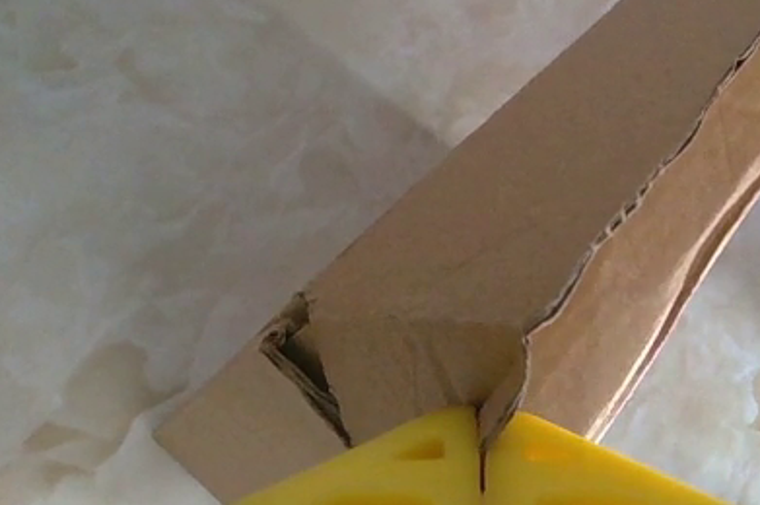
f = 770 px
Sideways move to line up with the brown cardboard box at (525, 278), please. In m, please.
right 0.005 m
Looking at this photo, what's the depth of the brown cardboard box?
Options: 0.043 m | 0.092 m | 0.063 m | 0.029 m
0.092 m
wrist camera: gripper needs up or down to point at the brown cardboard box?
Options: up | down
up
